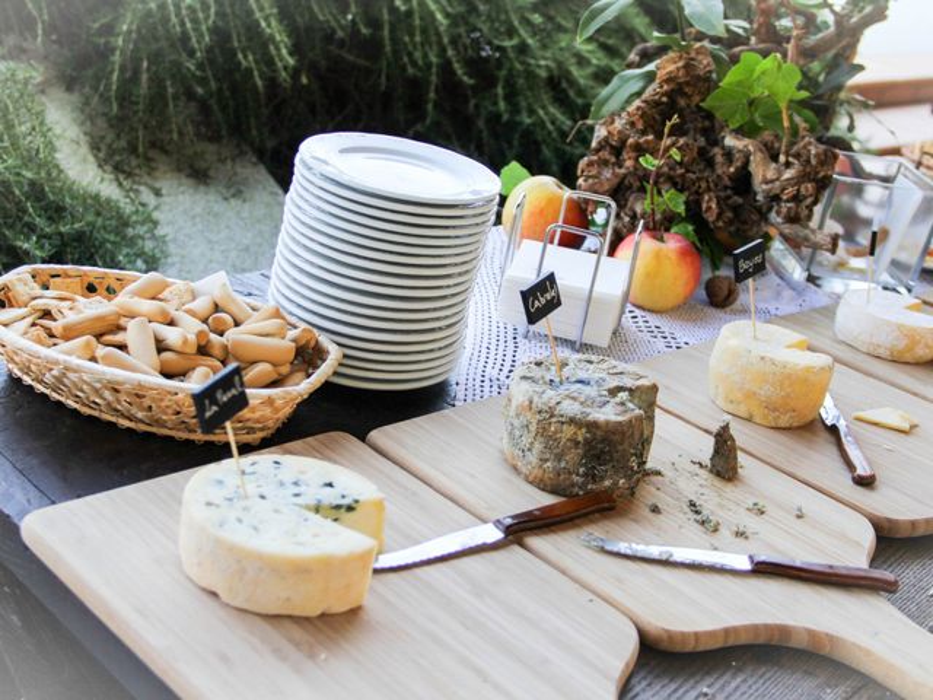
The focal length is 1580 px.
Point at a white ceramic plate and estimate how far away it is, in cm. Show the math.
Location: (388, 223)
Edges: (287, 196), (486, 231)
Apparent span = sqrt((486 - 287)^2 + (231 - 196)^2) = 202 px
Physical span: about 15.7 cm
Depth = focal length * physical span / apparent span = 1580 * 15.7 / 202 = 122.8 cm
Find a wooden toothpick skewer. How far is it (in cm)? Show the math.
Location: (236, 458)
Edges: (228, 420), (247, 498)
Apparent span = sqrt((247 - 228)^2 + (498 - 420)^2) = 80 px
Physical span: about 5.2 cm
Depth = focal length * physical span / apparent span = 1580 * 5.2 / 80 = 102.7 cm
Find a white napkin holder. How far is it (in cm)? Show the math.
Location: (569, 290)
Edges: (505, 274), (624, 305)
Apparent span = sqrt((624 - 505)^2 + (305 - 274)^2) = 123 px
Physical span: about 11.6 cm
Depth = focal length * physical span / apparent span = 1580 * 11.6 / 123 = 149.0 cm
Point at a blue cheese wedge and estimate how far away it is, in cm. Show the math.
Location: (282, 534)
Edges: (181, 525), (381, 544)
Apparent span = sqrt((381 - 181)^2 + (544 - 525)^2) = 201 px
Physical span: about 12.8 cm
Depth = focal length * physical span / apparent span = 1580 * 12.8 / 201 = 100.6 cm
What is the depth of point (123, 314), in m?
1.20
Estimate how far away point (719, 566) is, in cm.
112.7
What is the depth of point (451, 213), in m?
1.23
